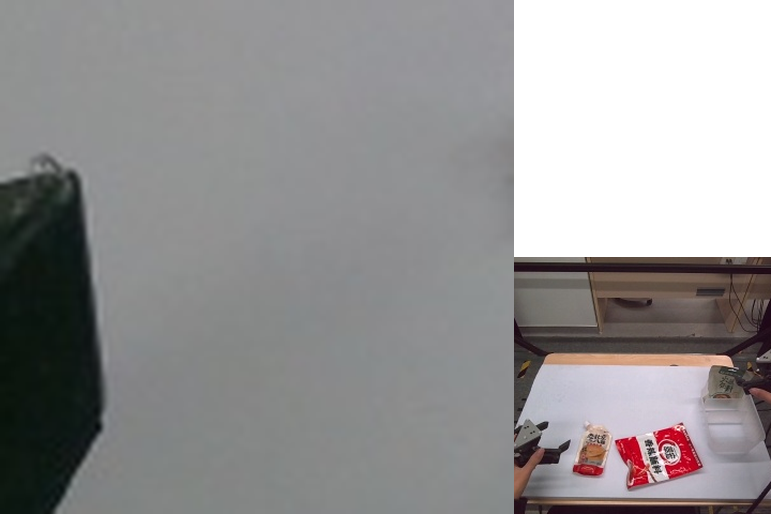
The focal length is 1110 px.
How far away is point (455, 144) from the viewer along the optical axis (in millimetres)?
226

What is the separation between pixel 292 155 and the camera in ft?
0.770

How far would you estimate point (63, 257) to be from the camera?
0.093m

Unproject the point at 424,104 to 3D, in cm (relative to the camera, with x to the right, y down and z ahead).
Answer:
(3.6, -3.3, 23.5)

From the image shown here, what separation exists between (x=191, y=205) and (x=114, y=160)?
0.024 metres

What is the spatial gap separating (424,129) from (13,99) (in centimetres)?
9.7

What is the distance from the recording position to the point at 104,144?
0.248 meters

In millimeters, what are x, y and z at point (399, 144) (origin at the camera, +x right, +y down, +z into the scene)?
(30, -23, 229)

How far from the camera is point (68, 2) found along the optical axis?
11.17 inches

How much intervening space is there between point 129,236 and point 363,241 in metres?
0.048

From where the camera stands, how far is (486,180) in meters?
0.218

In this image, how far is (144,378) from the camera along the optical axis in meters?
0.208

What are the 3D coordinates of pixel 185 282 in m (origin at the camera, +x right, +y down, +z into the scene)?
(-0.013, 0.004, 0.220)

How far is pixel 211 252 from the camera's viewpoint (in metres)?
0.223

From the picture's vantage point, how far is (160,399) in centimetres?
20.5
